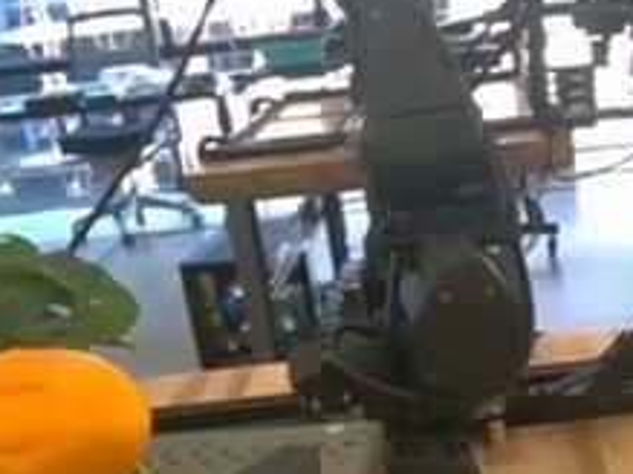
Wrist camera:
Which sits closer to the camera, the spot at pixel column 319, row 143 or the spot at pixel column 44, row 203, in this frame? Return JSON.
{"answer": "spot at pixel column 319, row 143"}
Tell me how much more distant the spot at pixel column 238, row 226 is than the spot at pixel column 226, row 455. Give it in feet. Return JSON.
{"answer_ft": 5.2}
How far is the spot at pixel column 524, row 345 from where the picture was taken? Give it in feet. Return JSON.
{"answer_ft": 1.6}
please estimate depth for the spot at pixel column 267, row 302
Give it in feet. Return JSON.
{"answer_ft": 7.0}
